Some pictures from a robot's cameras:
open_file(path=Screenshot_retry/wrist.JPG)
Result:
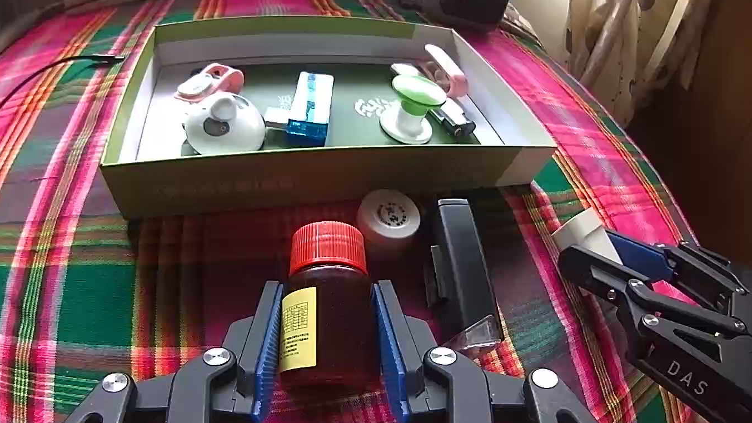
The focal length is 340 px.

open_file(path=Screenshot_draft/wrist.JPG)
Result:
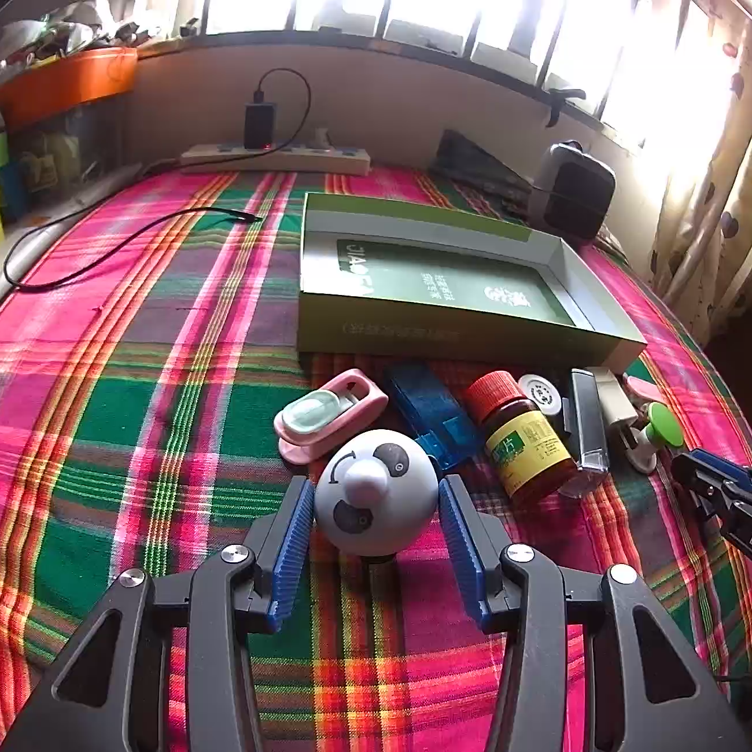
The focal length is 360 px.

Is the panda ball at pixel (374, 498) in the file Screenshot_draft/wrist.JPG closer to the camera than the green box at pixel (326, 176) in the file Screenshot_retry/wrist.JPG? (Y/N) Y
